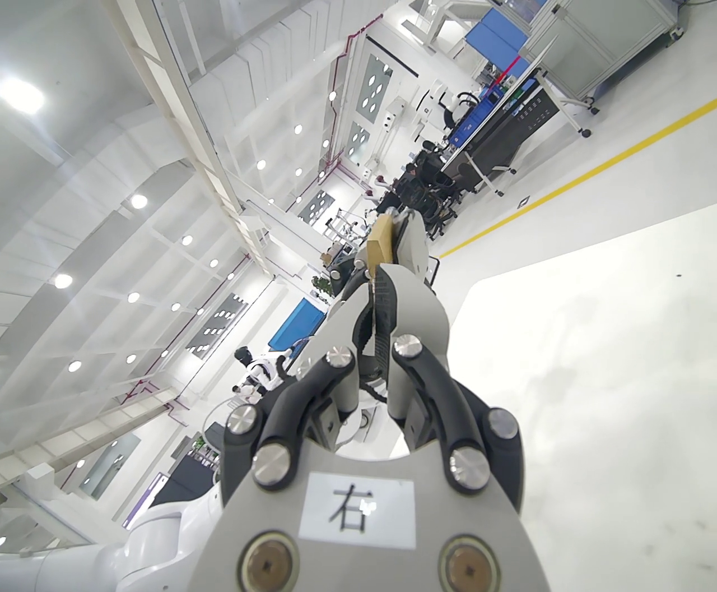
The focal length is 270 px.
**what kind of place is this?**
it looks like a large indoor lab or workshop with white walls, a high ceiling and a pale floor with a yellow line.

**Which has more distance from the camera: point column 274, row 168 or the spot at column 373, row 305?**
Point column 274, row 168.

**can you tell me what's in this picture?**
it's a tilted view past a grey and black robot gripper into a big bright room with desks, chairs, ceiling lights and a white surface on the right.

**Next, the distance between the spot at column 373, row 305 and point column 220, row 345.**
8.18 m.

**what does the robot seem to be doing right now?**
it seems to be holding a tan, block-like object at the tips of its gripper.

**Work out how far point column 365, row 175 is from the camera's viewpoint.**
7.74 m.

